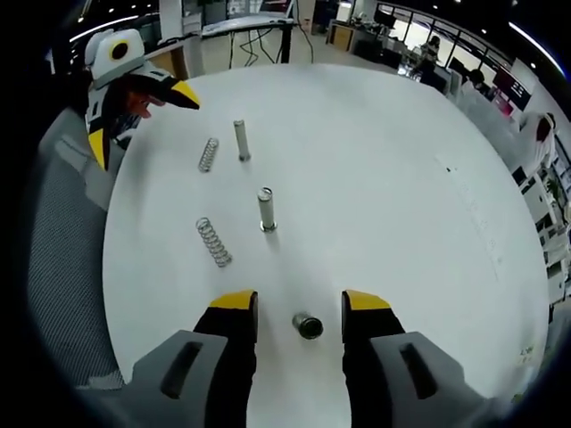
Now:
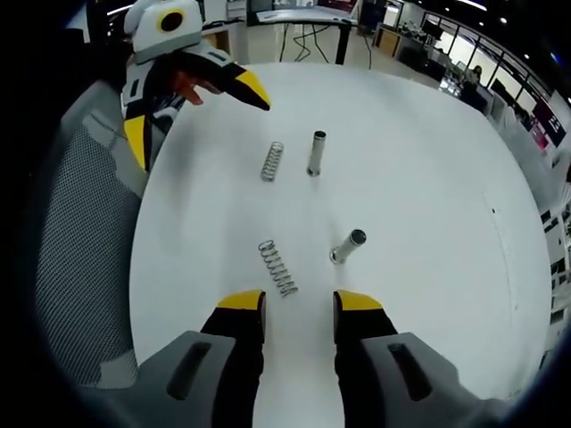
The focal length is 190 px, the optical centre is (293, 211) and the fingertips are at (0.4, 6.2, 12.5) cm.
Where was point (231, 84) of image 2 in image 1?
[169, 94]
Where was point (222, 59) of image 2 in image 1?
[161, 75]
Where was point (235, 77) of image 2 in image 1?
[171, 87]
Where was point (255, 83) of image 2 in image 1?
[187, 89]
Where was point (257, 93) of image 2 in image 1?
[189, 97]
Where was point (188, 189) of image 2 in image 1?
[145, 194]
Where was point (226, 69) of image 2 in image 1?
[164, 82]
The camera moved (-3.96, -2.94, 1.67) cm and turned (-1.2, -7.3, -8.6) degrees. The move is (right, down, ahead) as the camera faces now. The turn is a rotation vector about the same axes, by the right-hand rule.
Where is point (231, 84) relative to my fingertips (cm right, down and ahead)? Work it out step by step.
Match in image 1: (169, 94)
Lens distortion: too large to triangulate
Estimated depth ~ 14.7 cm
Right of the camera ~ -6.0 cm
Down from the camera ~ -12.4 cm
From the fingertips = (right, down, depth) - fingertips = (-6.0, -12.4, 14.7) - (0.4, 6.2, 12.5) = (-6.4, -18.6, 2.2) cm
Would closing now pinch that exact spot? no
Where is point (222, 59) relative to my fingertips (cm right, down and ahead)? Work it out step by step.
Match in image 1: (161, 75)
Lens distortion: too large to triangulate
Estimated depth ~ 14.1 cm
Right of the camera ~ -7.4 cm
Down from the camera ~ -16.0 cm
From the fingertips = (right, down, depth) - fingertips = (-7.4, -16.0, 14.1) - (0.4, 6.2, 12.5) = (-7.8, -22.2, 1.6) cm
Would closing now pinch that exact spot? no
